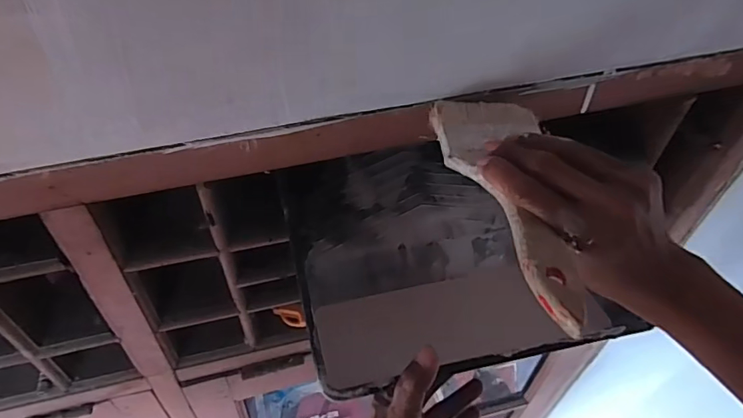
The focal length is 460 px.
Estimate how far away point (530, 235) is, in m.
0.292
